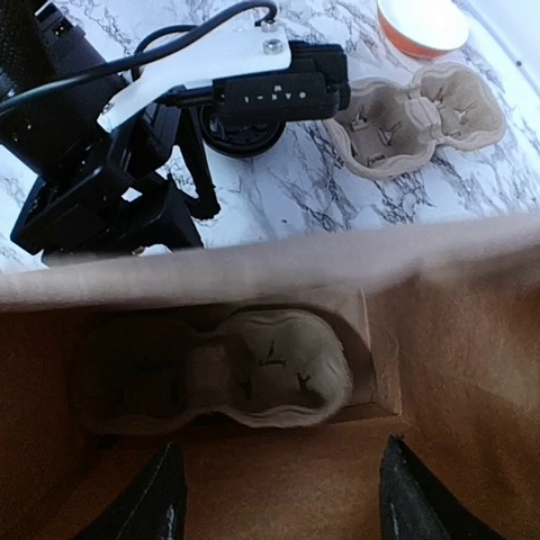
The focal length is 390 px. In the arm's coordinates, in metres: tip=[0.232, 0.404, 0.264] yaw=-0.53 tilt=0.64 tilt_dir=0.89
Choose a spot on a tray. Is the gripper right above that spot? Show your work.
Tray: pixel (254, 377)
Going straight down, the gripper lands at: (254, 382)
Error right in the image ≈ 0.001 m
Error up in the image ≈ 0.005 m
Image right, in the arm's axes = (cos(yaw), sin(yaw)) = (cos(-0.53), sin(-0.53)) = (0.863, -0.506)
Image up, in the arm's axes = (-sin(yaw), cos(yaw)) = (0.506, 0.863)
Move = error right · image right + error up · image up = 0.001 · (0.863, -0.506) + 0.005 · (0.506, 0.863) = (0.003, 0.004) m
New position = tip + move = (0.232, 0.404) + (0.003, 0.004) = (0.235, 0.408) m
Distance to move = √(0.003² + 0.004²) = 0.005 m
Lined up (within 0.02 m)? 0.005 < 0.02, so yes
